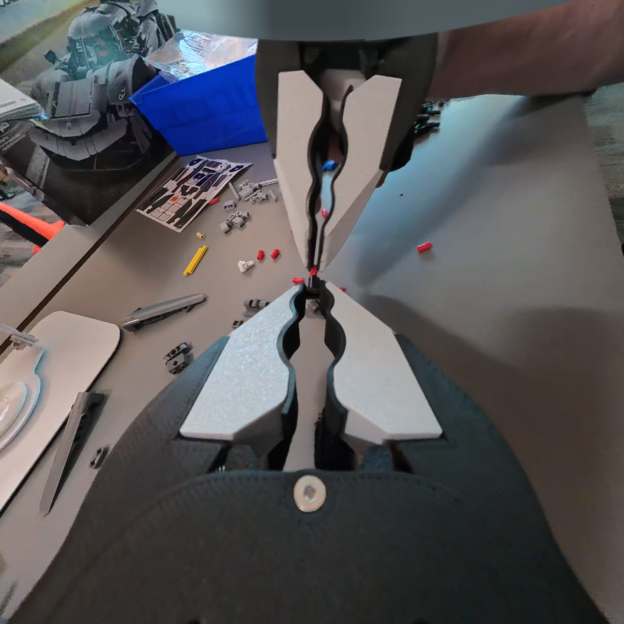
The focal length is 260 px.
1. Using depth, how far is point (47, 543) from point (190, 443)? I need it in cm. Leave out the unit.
23.1
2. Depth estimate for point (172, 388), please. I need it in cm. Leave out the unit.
7.5
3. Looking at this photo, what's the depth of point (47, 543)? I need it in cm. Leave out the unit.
17.9
